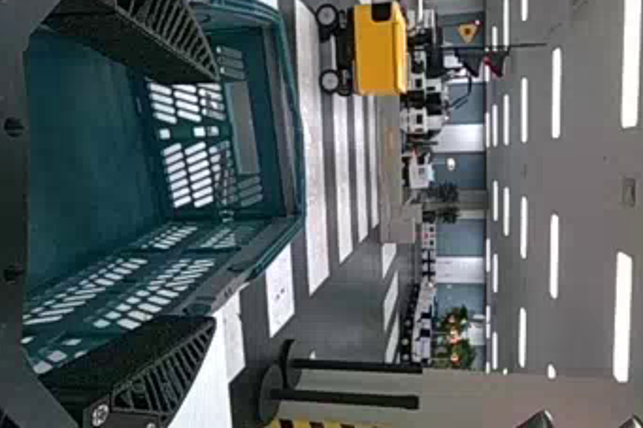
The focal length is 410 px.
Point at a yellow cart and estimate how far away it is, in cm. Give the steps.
Pixel: (364, 27)
Opposite edges: (360, 7), (363, 94)
Size in pixels = sqrt((363 - 360)**2 + (94 - 7)**2) = 87 px
Real size ~ 69.0 cm
Distance = focal length * real size / size in pixels = 410 * 69.0 / 87 = 325.2 cm
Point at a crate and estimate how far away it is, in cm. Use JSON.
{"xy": [187, 149], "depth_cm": 40.3}
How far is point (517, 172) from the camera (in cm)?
875.2
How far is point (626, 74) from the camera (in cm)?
361.3
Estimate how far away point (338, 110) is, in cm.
409.9
